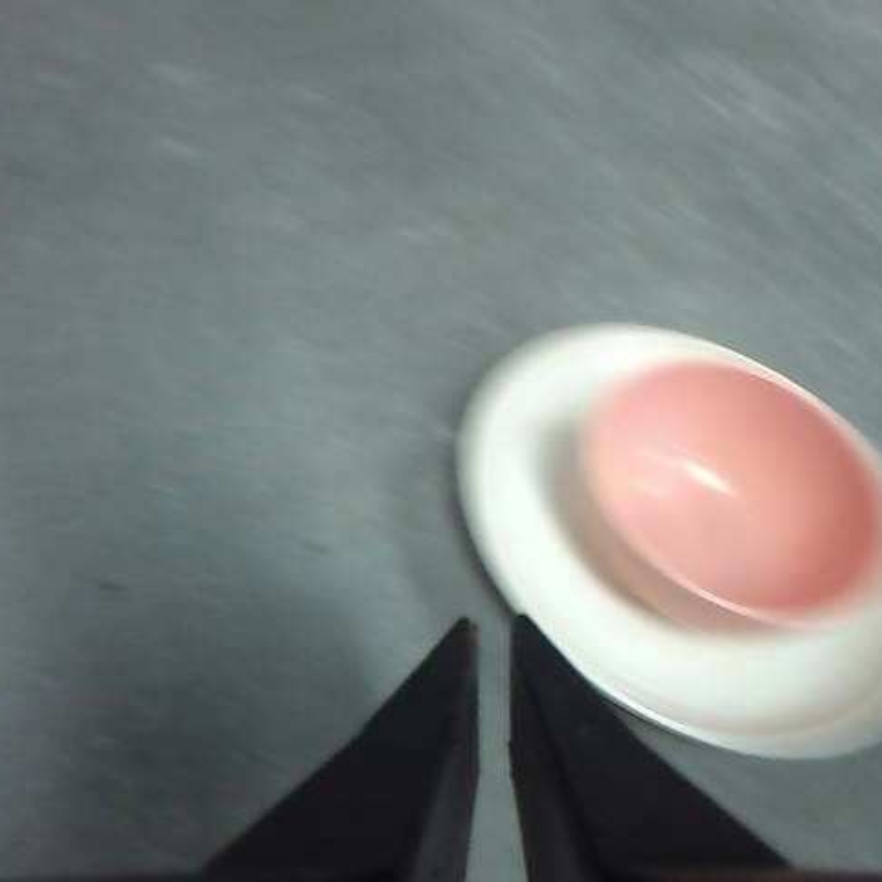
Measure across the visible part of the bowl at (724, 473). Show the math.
True span ~ 12.0 cm
Opposite edges: (587, 487), (881, 497)
Span in the image = sqrt((881 - 587)**2 + (497 - 487)**2) = 294 px
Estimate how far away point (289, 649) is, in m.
0.303
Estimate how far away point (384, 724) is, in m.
0.090
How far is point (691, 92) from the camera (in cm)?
62.8
